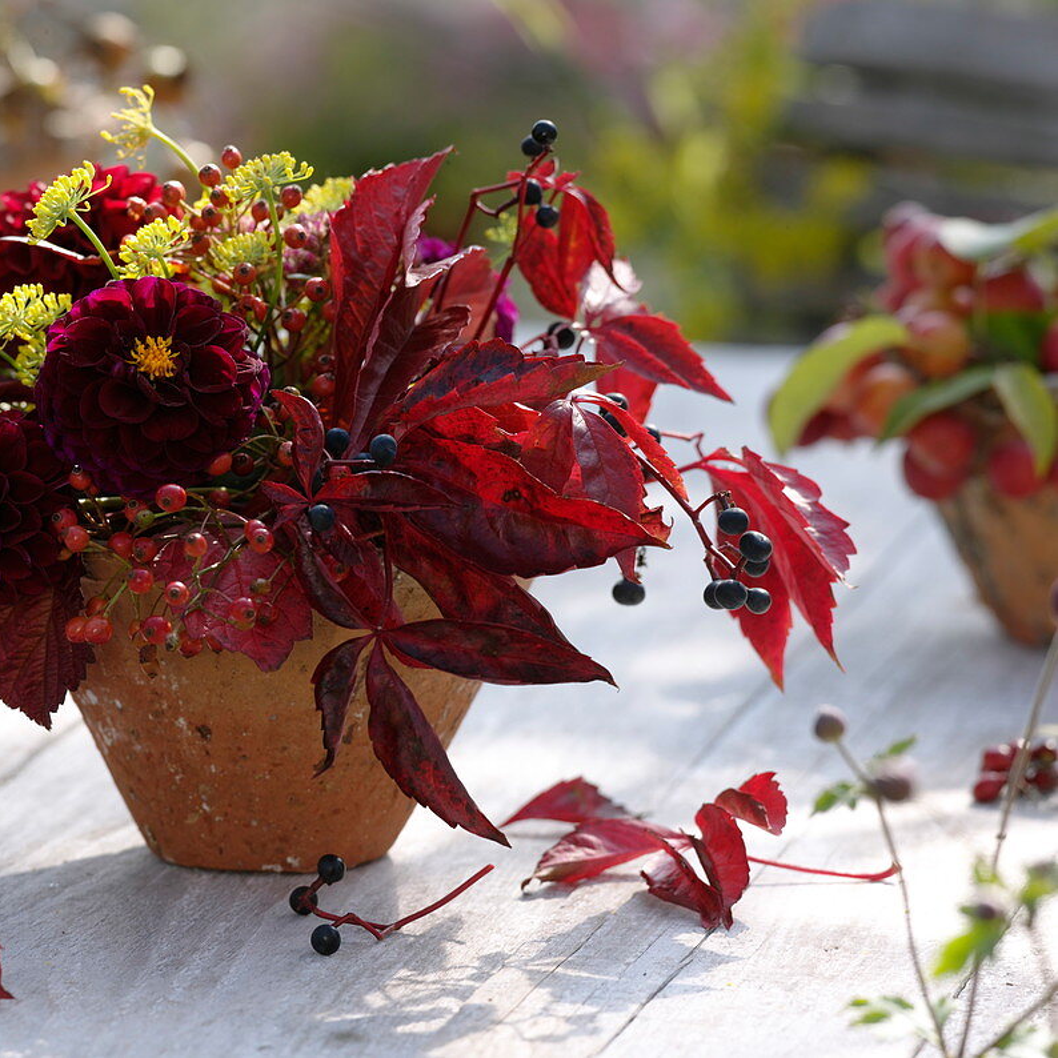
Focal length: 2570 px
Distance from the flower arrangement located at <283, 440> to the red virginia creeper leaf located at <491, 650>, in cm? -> Somewhere around 9.9 cm.
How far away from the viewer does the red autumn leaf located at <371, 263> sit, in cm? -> The red autumn leaf located at <371, 263> sits about 86.7 cm away.
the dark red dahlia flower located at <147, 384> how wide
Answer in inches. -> Something like 2.8 in.
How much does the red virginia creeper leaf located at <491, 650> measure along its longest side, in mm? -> I'd guess 75 mm.
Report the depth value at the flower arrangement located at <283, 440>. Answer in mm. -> It's 856 mm away.
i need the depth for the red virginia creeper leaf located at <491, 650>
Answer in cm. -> I'd estimate 83.6 cm.
